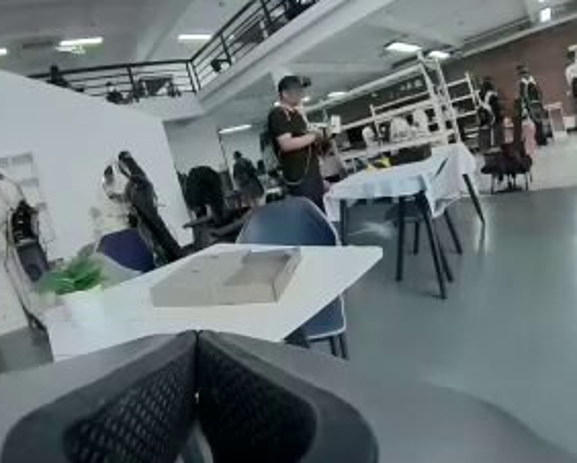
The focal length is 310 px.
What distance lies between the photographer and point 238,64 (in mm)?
4679

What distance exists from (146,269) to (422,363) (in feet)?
5.257

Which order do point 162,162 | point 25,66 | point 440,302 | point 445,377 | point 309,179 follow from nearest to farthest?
point 445,377 → point 440,302 → point 309,179 → point 162,162 → point 25,66

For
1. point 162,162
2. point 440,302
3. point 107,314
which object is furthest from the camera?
point 162,162

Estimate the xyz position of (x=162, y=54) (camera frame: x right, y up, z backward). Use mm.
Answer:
(-3429, 5094, -7417)

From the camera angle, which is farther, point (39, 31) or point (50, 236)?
point (39, 31)

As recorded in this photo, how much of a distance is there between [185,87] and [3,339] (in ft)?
18.732

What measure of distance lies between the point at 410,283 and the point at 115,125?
3767 mm

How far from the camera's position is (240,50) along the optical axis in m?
5.014

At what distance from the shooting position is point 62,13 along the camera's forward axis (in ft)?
14.619

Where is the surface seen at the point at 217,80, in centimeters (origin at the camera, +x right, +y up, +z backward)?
(-121.5, 277.8, -516.9)

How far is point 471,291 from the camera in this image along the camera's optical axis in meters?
1.788

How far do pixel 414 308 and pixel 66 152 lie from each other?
382.8 centimetres

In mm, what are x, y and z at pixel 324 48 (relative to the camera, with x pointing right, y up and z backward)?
(624, 2597, -4077)

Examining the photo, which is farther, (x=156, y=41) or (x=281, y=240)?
(x=156, y=41)

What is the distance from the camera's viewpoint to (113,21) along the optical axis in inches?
215.18

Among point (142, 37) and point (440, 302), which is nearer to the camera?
point (440, 302)

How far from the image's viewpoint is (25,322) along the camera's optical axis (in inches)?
98.15

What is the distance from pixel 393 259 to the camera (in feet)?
8.272

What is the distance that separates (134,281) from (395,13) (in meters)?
4.365

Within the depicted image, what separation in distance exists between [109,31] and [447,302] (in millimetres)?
8383

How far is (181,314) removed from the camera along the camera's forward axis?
64.2 centimetres

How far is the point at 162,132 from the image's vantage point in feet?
13.100
